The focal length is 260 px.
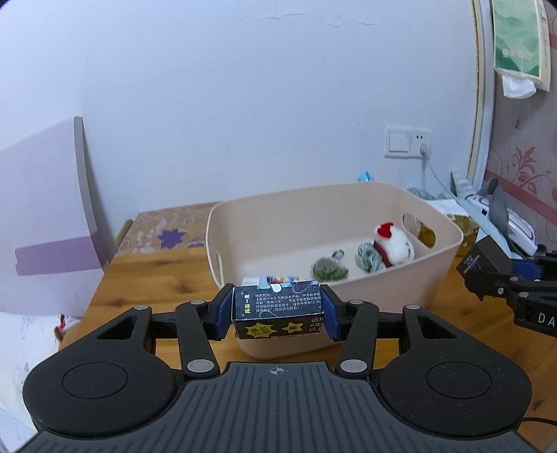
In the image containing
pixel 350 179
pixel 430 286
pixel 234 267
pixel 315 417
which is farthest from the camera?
pixel 350 179

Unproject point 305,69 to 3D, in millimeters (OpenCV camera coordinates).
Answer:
(66, -369, 527)

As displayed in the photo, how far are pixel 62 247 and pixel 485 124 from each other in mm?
1340

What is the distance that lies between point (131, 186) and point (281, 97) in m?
0.429

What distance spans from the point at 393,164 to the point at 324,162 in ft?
0.726

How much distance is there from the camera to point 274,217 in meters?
0.394

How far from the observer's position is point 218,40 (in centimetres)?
45.9

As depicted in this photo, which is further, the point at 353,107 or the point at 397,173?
the point at 397,173

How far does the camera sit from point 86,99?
0.446 meters

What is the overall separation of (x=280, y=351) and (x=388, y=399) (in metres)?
0.229

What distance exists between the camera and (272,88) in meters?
0.538

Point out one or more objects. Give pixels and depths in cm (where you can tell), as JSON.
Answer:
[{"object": "wooden table", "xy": [139, 275], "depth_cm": 40.4}, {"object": "beige plastic bin", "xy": [449, 258], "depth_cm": 25.1}, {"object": "red hat", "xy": [385, 230], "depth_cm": 35.6}, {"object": "small dark printed box", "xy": [279, 308], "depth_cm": 13.0}, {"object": "lilac board", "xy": [42, 220]}]

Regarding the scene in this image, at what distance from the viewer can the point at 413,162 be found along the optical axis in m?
0.695

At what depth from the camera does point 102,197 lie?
57.8 cm

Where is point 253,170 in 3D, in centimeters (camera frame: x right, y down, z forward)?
(-5.9, -14.1, 62.9)

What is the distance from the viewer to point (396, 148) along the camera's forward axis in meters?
0.662

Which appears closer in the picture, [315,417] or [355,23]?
[315,417]

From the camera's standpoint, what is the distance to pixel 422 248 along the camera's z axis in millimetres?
343
